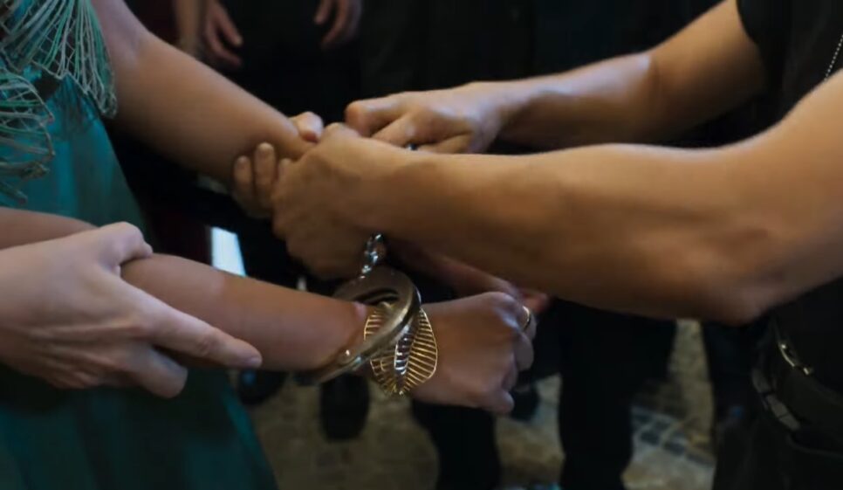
Determine whether the gold bangle at (407, 359) is narrower than 0.9 inches. Yes or no?
no
How far away does the gold bangle at (407, 359) sit from the point where this was shot in inches? Round it.
41
